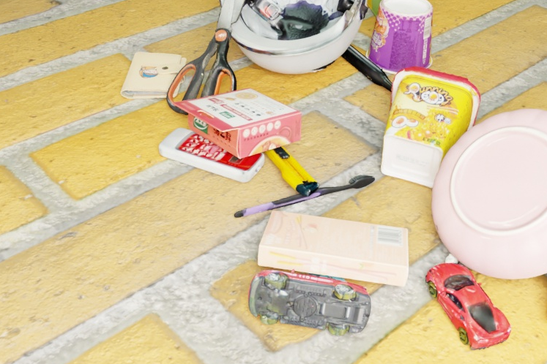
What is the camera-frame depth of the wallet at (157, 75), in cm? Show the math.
Edge pixels: (121, 95), (186, 59)
Physical span across the line of sight ≈ 11.2 cm
Span in the image = √((186 - 121)² + (95 - 59)²) = 74 px
Focal length ≈ 670 px
Depth = focal length · physical span / span in the image = 670 · 11.2 / 74 = 101.4 cm
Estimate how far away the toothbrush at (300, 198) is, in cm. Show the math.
Edge pixels: (235, 212), (374, 178)
Physical span across the line of sight ≈ 17.5 cm
Span in the image = √((374 - 235)² + (212 - 178)²) = 143 px
Depth = focal length · physical span / span in the image = 670 · 17.5 / 143 = 82.0 cm
